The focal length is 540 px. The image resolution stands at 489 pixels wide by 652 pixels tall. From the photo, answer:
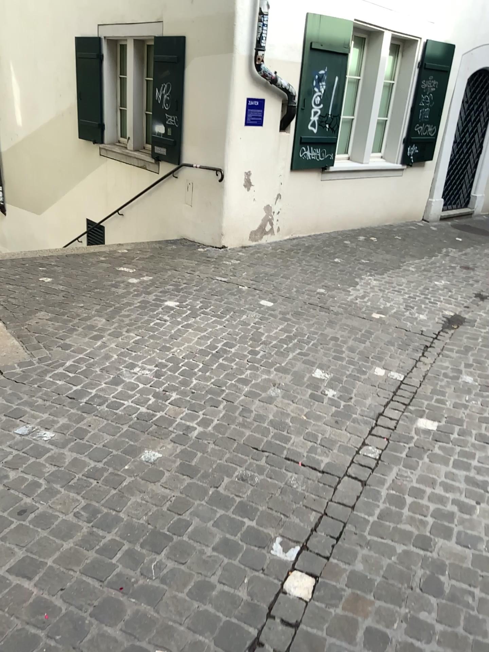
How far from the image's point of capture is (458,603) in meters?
1.83

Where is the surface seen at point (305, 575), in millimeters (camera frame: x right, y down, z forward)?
(219, 905, 1904)

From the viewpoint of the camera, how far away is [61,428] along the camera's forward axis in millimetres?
2627

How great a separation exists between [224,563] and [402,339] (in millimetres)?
2719

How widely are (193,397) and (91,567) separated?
1.30 metres

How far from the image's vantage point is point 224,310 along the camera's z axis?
14.0 ft

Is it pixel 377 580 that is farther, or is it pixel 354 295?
pixel 354 295

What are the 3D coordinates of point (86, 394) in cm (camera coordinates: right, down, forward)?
(-86, 41, 295)

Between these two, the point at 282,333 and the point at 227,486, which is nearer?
the point at 227,486

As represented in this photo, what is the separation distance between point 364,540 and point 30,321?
2779 millimetres

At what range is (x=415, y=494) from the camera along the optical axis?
7.87 ft

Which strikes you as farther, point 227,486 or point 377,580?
point 227,486

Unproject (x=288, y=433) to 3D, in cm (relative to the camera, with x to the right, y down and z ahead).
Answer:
(23, 59, 281)

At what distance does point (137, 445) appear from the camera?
8.37 feet

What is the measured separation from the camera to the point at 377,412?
3105 mm

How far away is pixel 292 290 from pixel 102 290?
1677 mm

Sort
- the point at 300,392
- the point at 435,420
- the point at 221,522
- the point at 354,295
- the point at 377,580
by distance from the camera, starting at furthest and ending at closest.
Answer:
the point at 354,295
the point at 300,392
the point at 435,420
the point at 221,522
the point at 377,580

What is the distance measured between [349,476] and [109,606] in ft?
4.02

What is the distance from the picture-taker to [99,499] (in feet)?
7.11

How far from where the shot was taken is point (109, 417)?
2760 mm

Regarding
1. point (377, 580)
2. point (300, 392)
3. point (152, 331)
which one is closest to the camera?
point (377, 580)

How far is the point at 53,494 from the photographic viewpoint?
7.10ft

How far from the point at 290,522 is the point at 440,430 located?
118cm
